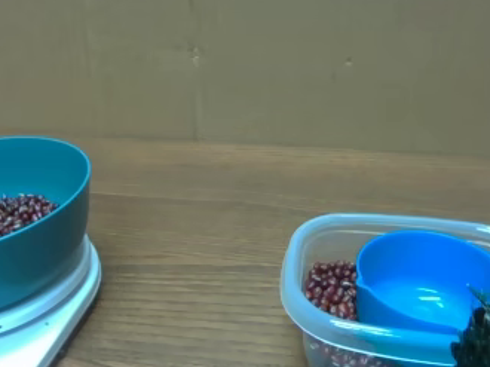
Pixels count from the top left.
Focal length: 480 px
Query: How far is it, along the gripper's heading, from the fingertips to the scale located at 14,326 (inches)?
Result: approximately 6.4 inches
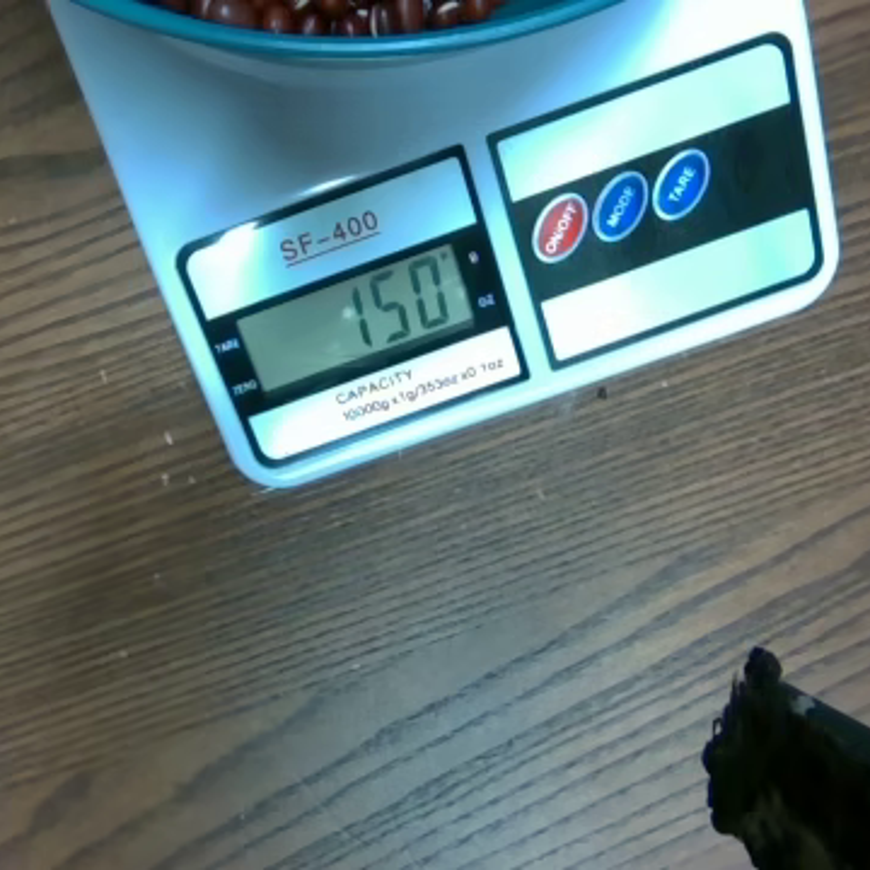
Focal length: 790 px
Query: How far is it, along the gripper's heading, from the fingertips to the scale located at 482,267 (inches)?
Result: approximately 4.2 inches
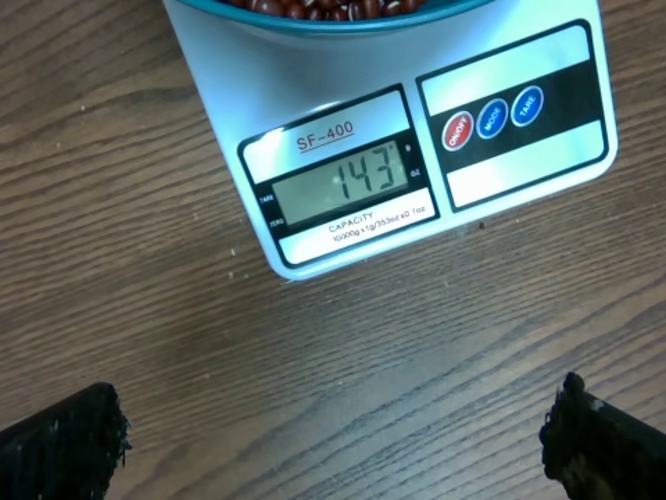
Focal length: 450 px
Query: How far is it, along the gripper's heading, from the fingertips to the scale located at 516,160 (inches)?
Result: approximately 4.3 inches
